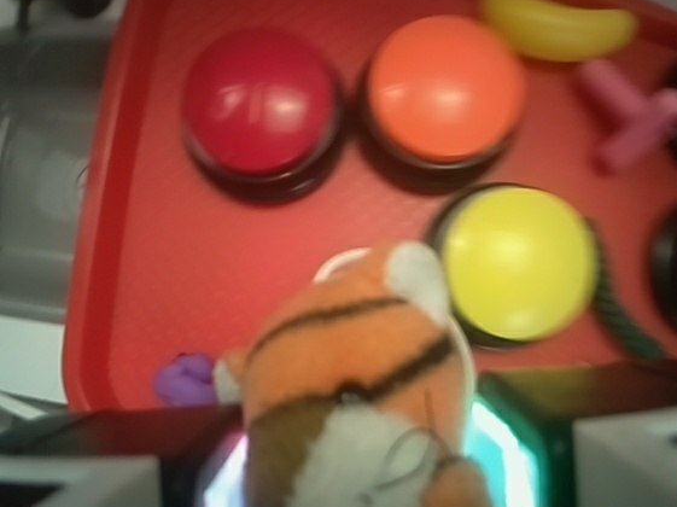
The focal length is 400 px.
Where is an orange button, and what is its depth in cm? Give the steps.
Position in the image: (447, 83)
Endpoints: (391, 35), (497, 142)
Size in the image = √((497 − 391)² + (142 − 35)²) = 151 px
Physical size ≈ 6.9 cm
Depth = focal length × physical size / size in the image = 400 × 6.9 / 151 = 18.3 cm
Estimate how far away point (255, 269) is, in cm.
20.9
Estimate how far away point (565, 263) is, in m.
0.183
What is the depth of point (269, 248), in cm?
21.0
